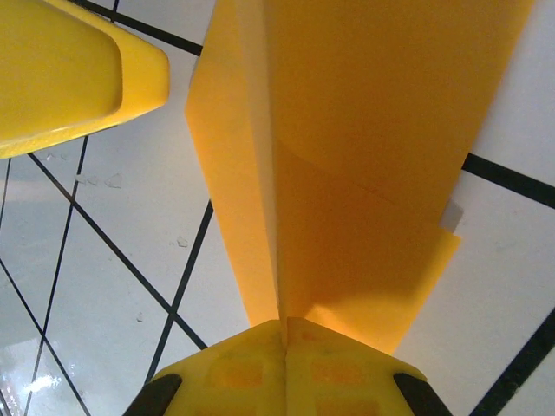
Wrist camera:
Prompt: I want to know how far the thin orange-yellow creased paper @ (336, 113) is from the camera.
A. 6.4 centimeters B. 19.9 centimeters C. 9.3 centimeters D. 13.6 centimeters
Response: C.

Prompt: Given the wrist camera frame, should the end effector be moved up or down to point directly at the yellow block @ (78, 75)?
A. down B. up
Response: B.

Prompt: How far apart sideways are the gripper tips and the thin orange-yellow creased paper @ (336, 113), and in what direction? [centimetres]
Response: right by 1.4 centimeters

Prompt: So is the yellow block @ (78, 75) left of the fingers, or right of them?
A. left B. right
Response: A.

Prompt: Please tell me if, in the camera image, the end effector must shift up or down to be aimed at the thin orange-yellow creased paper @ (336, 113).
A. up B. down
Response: A.

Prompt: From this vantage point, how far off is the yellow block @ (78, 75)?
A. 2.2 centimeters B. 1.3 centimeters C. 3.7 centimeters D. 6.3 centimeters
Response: D.

